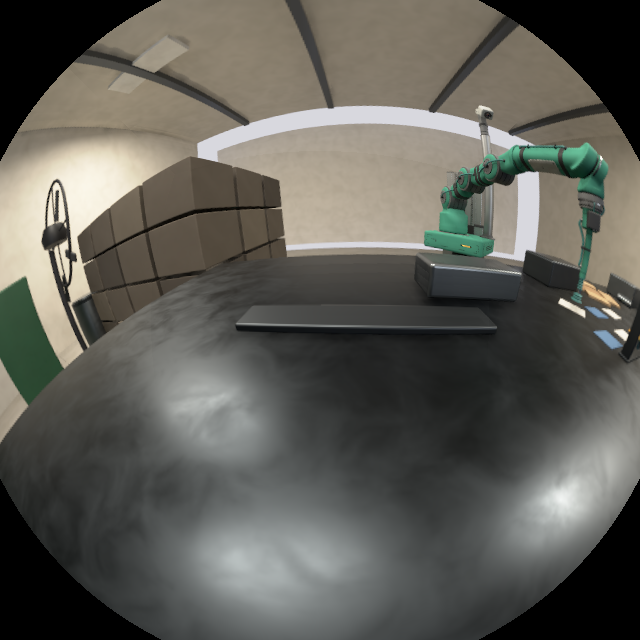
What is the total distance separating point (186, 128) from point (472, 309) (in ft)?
23.421

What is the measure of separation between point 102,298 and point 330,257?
218.2 cm

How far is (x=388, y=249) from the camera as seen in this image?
17.750ft

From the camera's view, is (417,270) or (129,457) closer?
(129,457)

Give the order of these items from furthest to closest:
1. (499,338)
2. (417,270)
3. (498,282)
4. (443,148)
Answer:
(443,148), (417,270), (498,282), (499,338)

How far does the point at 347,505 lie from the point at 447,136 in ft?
28.642

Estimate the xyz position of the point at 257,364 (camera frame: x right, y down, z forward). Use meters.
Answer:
(-0.063, 0.045, 0.206)

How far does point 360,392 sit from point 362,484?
0.077 metres

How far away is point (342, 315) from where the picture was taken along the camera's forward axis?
26.1 cm

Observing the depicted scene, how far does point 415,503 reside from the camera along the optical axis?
0.263 feet

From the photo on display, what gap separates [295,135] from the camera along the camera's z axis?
5325 mm

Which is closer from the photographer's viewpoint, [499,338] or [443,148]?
[499,338]

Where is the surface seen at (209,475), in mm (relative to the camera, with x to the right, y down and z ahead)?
(-72, 101, 101)

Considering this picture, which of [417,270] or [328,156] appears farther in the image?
[328,156]

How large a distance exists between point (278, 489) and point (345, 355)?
0.139 metres

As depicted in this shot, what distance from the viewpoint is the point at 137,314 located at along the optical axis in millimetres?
369

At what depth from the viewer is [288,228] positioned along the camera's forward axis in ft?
22.995

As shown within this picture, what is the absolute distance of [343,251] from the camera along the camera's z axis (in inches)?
209.97

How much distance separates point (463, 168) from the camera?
572 millimetres

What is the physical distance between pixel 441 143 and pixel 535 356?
327.61 inches

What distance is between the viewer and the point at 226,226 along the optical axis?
1.128m

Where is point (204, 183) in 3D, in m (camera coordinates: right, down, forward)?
(-0.608, -0.719, 0.859)

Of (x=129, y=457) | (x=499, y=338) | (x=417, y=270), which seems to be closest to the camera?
(x=129, y=457)
